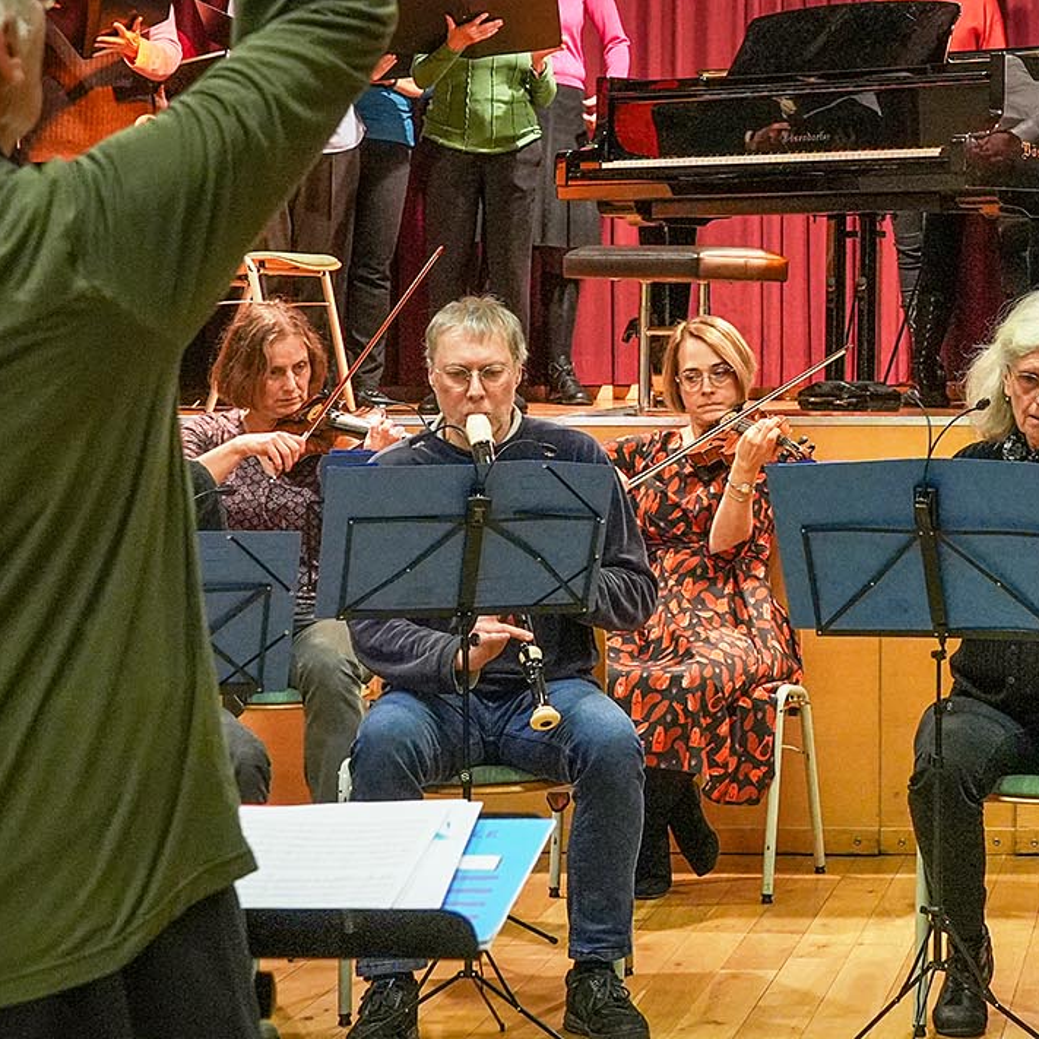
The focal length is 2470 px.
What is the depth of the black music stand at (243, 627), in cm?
474.6
